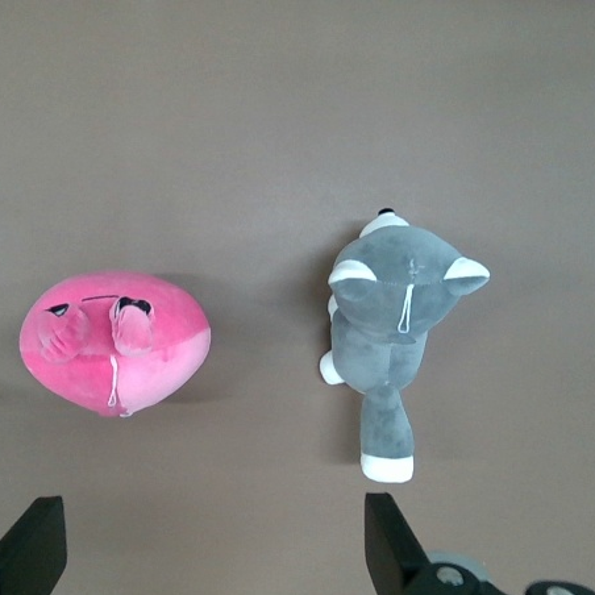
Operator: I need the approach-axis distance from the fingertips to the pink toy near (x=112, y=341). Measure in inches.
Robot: approximately 11.1in
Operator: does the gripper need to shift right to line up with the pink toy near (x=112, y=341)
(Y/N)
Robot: N
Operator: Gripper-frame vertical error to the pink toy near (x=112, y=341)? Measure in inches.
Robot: up 0.3in
